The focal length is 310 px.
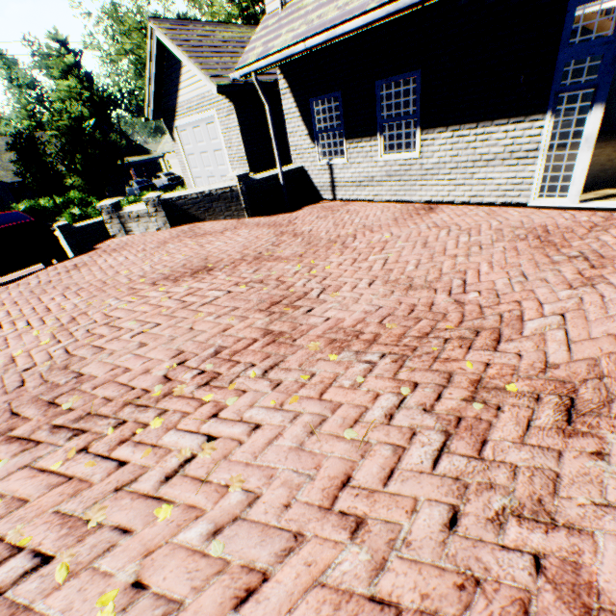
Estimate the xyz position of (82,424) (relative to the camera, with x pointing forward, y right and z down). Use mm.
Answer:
(2551, -1869, 968)

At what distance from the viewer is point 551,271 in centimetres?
381

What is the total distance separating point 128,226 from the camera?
8.39m

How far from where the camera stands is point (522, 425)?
6.84 feet

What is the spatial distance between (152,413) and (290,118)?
8.89 m

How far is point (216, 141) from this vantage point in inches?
459

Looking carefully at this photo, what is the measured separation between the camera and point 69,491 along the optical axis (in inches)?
80.7

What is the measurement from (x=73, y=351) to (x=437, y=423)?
3851 millimetres

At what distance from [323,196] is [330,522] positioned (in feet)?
29.1

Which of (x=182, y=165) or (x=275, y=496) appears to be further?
(x=182, y=165)

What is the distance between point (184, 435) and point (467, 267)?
13.0 ft

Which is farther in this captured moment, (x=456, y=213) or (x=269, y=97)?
(x=269, y=97)

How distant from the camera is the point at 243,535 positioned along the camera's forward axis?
5.58 ft

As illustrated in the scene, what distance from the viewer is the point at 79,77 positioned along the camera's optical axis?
189 ft

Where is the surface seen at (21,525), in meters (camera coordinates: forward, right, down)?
(1.89, -1.76, 1.33)

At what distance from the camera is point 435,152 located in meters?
6.64

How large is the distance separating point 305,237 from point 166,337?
3.70 m

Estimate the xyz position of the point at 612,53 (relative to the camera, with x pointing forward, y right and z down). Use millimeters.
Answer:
(4430, 4381, -3661)

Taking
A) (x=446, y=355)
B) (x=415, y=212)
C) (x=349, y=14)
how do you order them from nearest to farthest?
(x=446, y=355) → (x=349, y=14) → (x=415, y=212)

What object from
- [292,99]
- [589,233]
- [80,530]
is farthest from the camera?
[292,99]

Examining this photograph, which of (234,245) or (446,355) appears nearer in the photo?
(446,355)

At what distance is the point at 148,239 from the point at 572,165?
10997mm

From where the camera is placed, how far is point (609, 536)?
1512 millimetres
